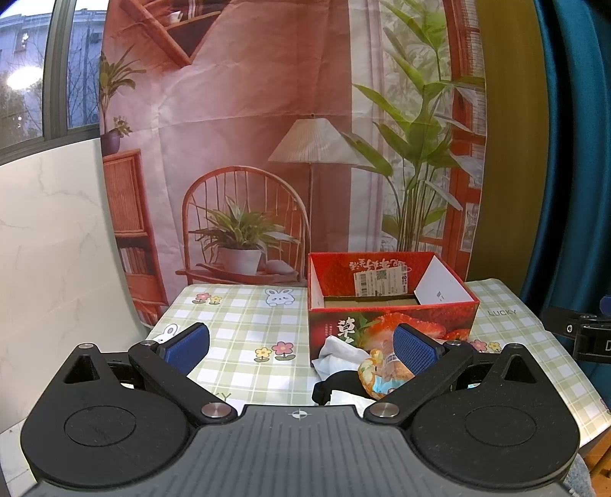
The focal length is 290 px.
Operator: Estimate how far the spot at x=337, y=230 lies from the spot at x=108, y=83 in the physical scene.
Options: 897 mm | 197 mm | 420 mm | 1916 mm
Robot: 897 mm
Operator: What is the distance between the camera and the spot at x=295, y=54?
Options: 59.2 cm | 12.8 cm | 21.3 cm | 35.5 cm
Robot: 59.2 cm
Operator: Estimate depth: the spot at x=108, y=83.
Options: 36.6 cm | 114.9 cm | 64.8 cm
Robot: 64.8 cm
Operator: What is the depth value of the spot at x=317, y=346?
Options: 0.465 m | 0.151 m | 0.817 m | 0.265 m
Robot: 0.465 m
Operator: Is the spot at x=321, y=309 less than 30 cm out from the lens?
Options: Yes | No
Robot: No
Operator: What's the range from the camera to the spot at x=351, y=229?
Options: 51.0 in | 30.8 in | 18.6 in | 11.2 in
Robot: 30.8 in
